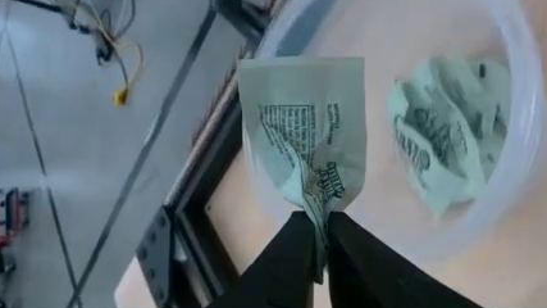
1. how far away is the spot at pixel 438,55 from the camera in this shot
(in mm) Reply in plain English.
The distance between the lens and the spot at pixel 438,55 is 204 millimeters.
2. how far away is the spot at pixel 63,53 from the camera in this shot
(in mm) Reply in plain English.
The distance between the lens and the spot at pixel 63,53 is 3010 millimeters.
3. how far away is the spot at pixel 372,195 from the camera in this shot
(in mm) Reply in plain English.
The distance between the lens and the spot at pixel 372,195 is 224 millimeters.
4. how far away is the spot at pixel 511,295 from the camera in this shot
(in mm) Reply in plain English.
The distance between the lens and the spot at pixel 511,295 is 172 millimeters.
